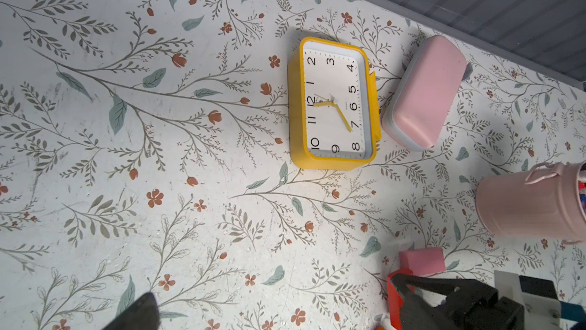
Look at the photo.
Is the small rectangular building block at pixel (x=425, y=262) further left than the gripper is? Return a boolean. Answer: False
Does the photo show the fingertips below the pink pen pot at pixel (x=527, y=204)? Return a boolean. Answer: True.
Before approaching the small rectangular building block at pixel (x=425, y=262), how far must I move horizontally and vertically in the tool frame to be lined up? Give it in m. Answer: 0.185 m right, 0.158 m down.
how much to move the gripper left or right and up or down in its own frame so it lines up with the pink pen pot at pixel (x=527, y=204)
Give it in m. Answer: 0.322 m right, 0.098 m down.
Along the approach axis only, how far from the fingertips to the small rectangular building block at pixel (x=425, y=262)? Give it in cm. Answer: 17.0 cm.
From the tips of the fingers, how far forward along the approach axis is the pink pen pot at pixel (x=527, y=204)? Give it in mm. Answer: 204 mm.
